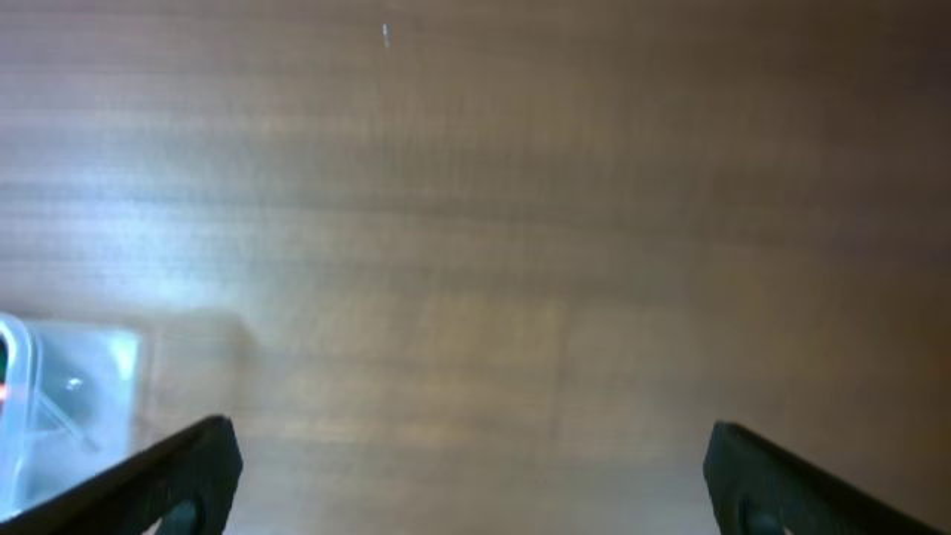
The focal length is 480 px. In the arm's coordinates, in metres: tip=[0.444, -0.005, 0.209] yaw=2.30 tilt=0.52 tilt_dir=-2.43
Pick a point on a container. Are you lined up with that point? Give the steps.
Container: pixel (67, 361)
Spot straight below the gripper: (468, 349)
Gap right in the picture ~ -0.266 m
Gap up in the picture ~ -0.011 m
Picture right, in the arm's axes = (cos(yaw), sin(yaw)) = (cos(2.30), sin(2.30)) = (-0.666, 0.746)
Picture up, in the arm's axes = (-sin(yaw), cos(yaw)) = (-0.746, -0.666)
Move = gap right * picture right + gap up * picture up = -0.266 * (-0.666, 0.746) + (-0.011) * (-0.746, -0.666) = (0.185, -0.191) m
New position = tip + move = (0.444, -0.005) + (0.185, -0.191) = (0.629, -0.196) m
Length of the move = sqrt(0.185**2 + (-0.191)**2) = 0.266 m
Lined up (within 0.02 m)? 0.266 >= 0.02, so no
